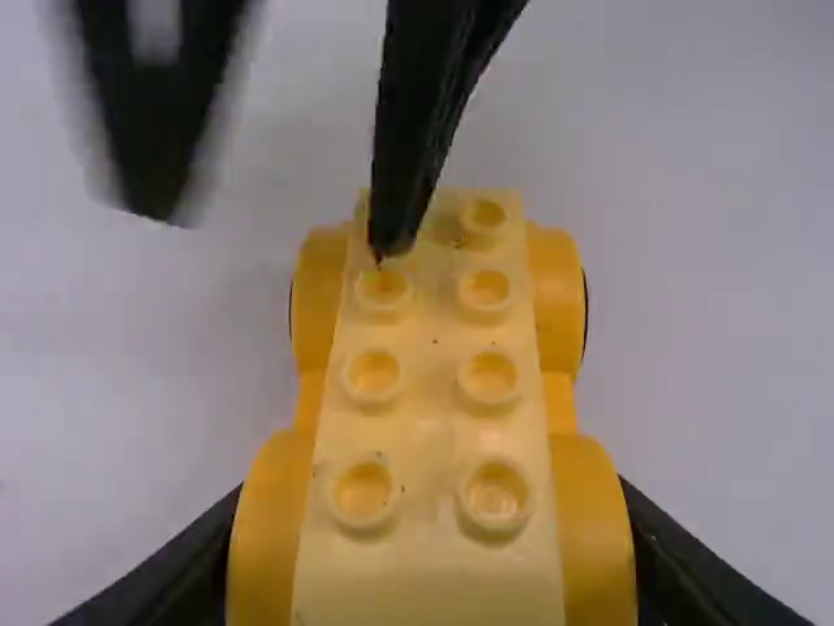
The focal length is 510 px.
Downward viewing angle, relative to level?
approximately 54°
